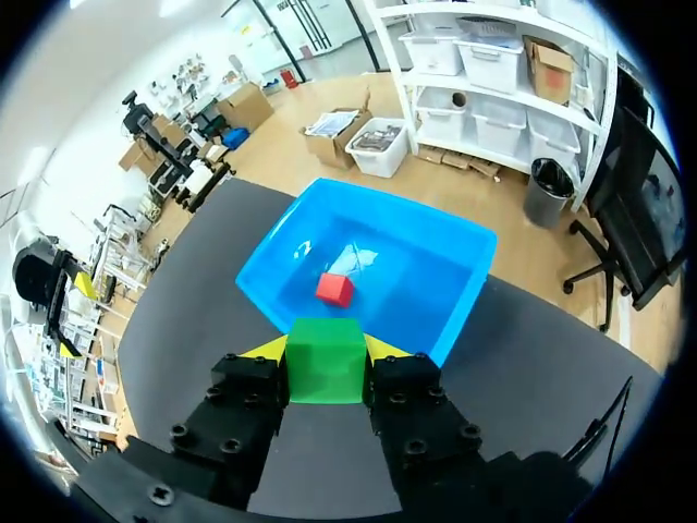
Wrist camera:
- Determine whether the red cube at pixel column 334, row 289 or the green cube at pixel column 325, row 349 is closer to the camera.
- The green cube
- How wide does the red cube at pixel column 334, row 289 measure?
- Around 3.8 centimetres
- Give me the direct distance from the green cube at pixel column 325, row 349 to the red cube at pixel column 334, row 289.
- Around 14.8 centimetres
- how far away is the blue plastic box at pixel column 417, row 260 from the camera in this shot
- Around 25.0 centimetres
